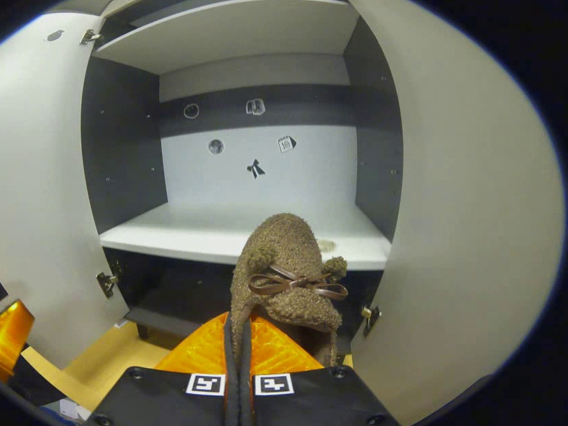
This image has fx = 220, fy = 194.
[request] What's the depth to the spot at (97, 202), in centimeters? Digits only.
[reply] 27.8
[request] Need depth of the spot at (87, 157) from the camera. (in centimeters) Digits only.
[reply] 24.6
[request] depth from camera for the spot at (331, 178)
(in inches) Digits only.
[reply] 19.4
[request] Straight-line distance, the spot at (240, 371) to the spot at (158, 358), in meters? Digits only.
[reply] 0.444
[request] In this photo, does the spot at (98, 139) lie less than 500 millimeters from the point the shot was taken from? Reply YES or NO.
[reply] YES
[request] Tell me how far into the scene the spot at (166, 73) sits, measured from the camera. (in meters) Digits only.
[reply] 0.409
